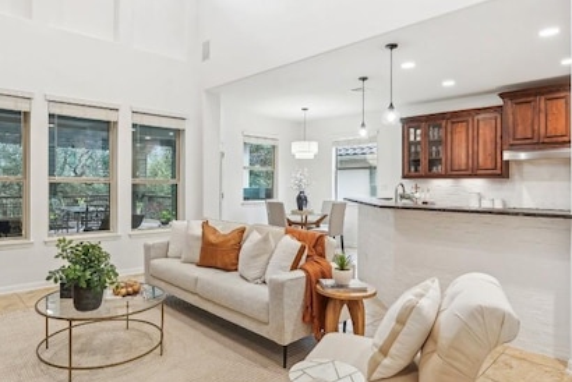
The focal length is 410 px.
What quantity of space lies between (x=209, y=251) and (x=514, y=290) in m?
2.59

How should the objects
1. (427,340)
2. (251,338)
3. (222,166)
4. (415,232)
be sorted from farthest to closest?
(222,166)
(415,232)
(251,338)
(427,340)

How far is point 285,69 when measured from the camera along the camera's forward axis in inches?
201

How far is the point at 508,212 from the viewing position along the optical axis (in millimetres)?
3427

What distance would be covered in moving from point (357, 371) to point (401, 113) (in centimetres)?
629

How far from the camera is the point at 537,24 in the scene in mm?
3802

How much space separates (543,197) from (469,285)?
5118 millimetres

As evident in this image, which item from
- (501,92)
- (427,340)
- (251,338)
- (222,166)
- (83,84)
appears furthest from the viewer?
(222,166)

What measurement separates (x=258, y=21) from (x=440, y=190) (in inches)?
162

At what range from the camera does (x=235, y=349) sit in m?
3.16

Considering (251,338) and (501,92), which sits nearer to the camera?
(251,338)

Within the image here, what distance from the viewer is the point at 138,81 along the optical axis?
18.2 ft

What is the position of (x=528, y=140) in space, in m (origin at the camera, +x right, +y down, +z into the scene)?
(3.28, -0.70, 5.86)

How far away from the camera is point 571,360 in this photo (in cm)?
300

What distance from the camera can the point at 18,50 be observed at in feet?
14.9

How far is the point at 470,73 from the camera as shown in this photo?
5.40 meters

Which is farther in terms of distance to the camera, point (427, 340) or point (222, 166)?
point (222, 166)

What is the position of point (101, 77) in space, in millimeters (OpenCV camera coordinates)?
(-2430, -1491, 5186)

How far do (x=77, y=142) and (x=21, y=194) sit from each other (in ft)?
3.00

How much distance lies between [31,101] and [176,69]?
205cm

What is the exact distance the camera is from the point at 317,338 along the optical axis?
2994mm

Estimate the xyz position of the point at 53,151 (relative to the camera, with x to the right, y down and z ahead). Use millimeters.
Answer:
(-2903, -496, 4907)
